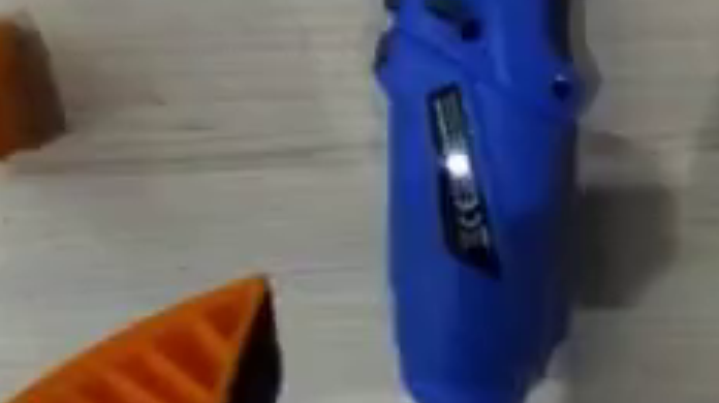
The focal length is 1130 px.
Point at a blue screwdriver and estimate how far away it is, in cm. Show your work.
Location: (472, 113)
Edge pixels: (385, 102), (584, 99)
Span in pixels = √((584 − 385)² + (102 − 99)²) = 199 px
True span ≈ 5.3 cm
Depth = focal length × true span / span in pixels = 1130 × 5.3 / 199 = 30.1 cm
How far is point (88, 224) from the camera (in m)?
0.350
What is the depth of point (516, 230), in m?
0.299
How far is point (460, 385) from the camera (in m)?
0.306
